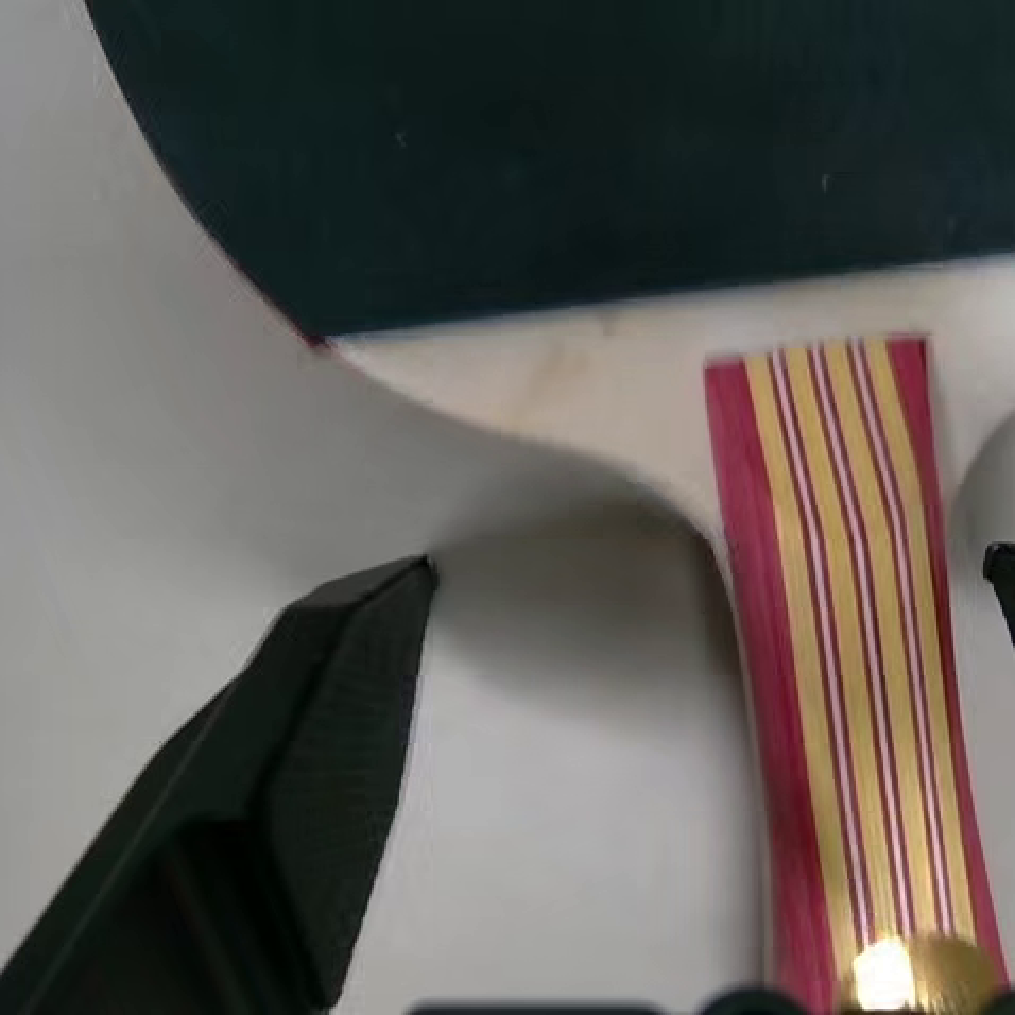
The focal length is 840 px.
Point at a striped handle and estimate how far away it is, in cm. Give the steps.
Location: (822, 442)
Edge pixels: (811, 348), (884, 936)
Size in pixels = sqrt((884 - 811)^2 + (936 - 348)^2) = 593 px
Physical size ≈ 6.6 cm
Depth = focal length * physical size / size in pixels = 840 * 6.6 / 593 = 9.3 cm
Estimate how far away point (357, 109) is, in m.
0.09
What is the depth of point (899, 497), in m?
0.10
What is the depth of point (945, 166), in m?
0.10
